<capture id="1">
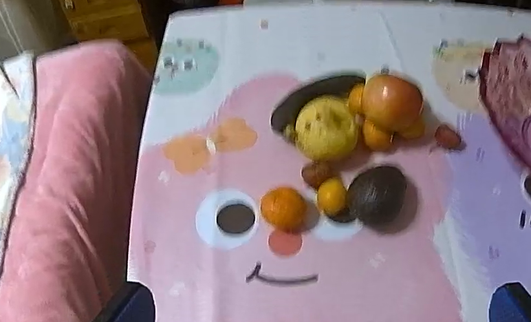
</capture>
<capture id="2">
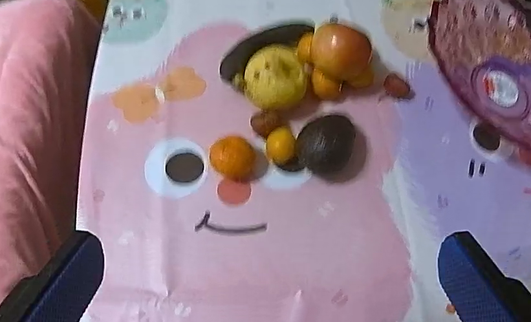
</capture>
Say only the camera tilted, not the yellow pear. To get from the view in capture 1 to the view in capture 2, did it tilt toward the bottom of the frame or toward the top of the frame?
toward the bottom of the frame
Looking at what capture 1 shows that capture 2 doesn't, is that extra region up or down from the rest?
up
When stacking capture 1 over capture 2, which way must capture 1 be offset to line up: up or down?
up
